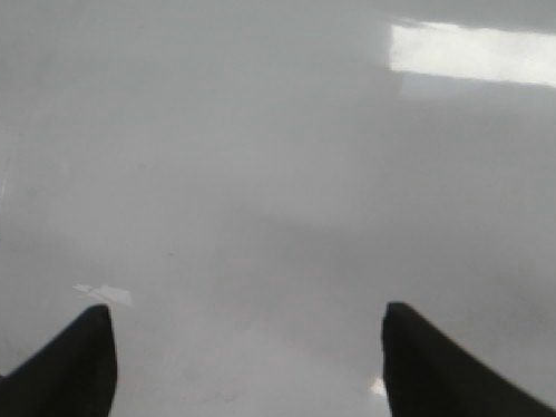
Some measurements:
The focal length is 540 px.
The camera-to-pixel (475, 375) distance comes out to 3.3 inches.
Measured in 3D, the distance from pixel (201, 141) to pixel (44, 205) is 4.1 inches.
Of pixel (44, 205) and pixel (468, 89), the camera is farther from pixel (44, 205).
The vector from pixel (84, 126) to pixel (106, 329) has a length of 9.4 inches.
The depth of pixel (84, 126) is 12.4 inches.
